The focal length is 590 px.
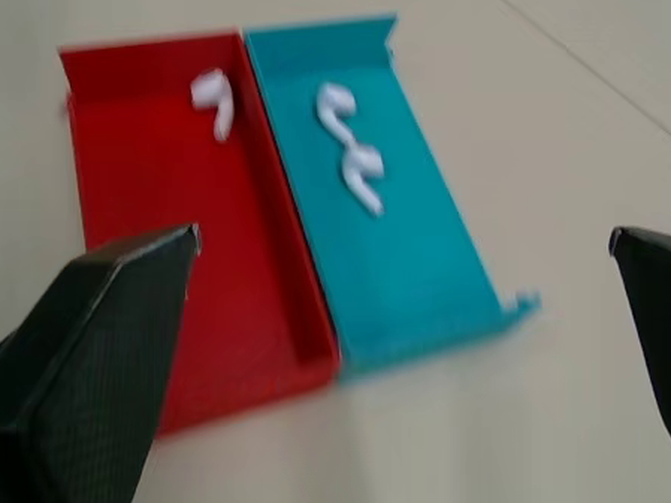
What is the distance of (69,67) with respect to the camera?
241 millimetres

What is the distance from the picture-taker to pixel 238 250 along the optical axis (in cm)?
24.0

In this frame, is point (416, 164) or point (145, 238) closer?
point (145, 238)

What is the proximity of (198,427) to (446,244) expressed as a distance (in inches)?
4.80

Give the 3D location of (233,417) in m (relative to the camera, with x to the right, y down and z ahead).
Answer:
(-0.035, 0.057, 0.210)

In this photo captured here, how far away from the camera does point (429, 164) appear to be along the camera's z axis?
27.3cm

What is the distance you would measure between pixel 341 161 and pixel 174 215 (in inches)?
2.97

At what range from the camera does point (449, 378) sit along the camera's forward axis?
22.3 cm

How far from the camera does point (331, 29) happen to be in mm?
269

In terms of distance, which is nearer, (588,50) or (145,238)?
(145,238)

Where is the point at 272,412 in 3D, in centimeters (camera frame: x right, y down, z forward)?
(-2.2, 5.6, 21.3)

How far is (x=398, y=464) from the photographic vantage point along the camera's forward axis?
0.681ft

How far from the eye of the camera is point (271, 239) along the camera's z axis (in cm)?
24.1

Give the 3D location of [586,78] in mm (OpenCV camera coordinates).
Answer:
(144, -99, 324)

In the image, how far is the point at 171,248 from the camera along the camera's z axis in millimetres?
92

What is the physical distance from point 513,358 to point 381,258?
6.5cm

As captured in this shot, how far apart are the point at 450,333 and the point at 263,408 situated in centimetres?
7.1

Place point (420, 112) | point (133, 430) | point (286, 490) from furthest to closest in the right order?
point (420, 112) > point (286, 490) > point (133, 430)

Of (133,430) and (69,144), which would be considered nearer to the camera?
(133,430)

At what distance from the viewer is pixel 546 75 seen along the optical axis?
0.321 metres

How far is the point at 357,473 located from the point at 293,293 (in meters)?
0.068

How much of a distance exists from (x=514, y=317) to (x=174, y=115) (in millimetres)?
171

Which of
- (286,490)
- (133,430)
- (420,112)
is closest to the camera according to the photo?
(133,430)
